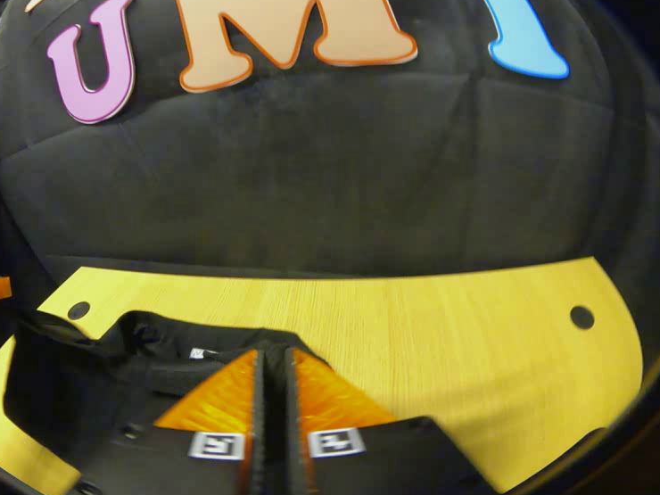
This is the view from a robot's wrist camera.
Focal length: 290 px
Q1. Give me the range from the camera to the table at (x=461, y=348). Tell me briefly.
A1. The depth is 30.1 centimeters.

Q2. Give me the range from the camera to point (x=68, y=117). Tell me briefly.
A2. The depth is 36.0 centimeters.

Q3. Give me the range from the camera to point (x=142, y=353). Tell me briefly.
A3. The depth is 29.7 centimeters.

Q4. Give me the range from the camera to point (x=195, y=177). Tell me briefly.
A4. The depth is 43.9 centimeters.

Q5. Give me the range from the camera to point (x=130, y=51). Tell me briefly.
A5. The depth is 30.1 centimeters.

Q6. Give me the range from the camera to point (x=181, y=292). Tell me briefly.
A6. The depth is 42.7 centimeters.

